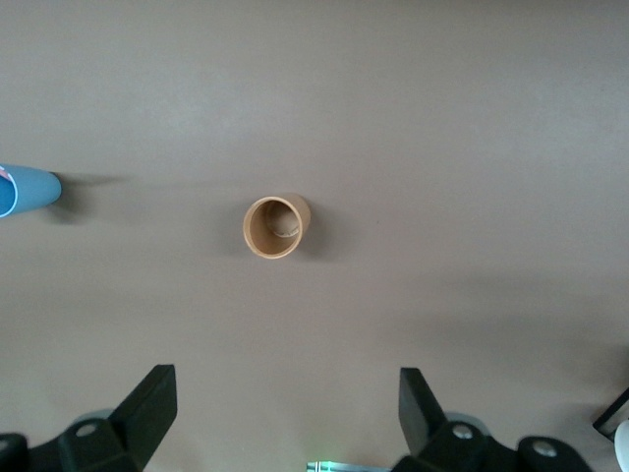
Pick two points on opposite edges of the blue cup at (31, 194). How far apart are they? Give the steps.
Real span ~ 6.7 cm
Opposite edges: (31, 168), (31, 210)
Apparent span = 210 - 168 = 42 px
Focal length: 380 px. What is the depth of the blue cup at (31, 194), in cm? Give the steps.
Depth = focal length * real span / apparent span = 380 * 6.7 / 42 = 60.6 cm
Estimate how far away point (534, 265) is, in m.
0.621
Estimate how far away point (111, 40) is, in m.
0.596
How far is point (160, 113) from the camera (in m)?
0.614
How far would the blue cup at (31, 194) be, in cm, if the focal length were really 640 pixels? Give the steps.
Depth = focal length * real span / apparent span = 640 * 6.7 / 42 = 102.1 cm
